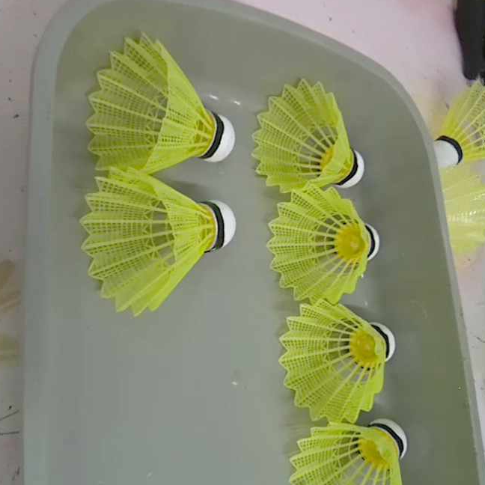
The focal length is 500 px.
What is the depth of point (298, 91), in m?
0.31
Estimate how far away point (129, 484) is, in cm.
24.5
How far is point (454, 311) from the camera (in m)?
0.30
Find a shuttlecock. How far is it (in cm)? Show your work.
Position in the image: (154, 126)
Edges: (97, 166), (191, 84)
Size in the image = √((191 − 97)² + (166 − 84)²) = 125 px
True size ≈ 6.1 cm
Depth = focal length × true size / size in the image = 500 × 6.1 / 125 = 24.4 cm
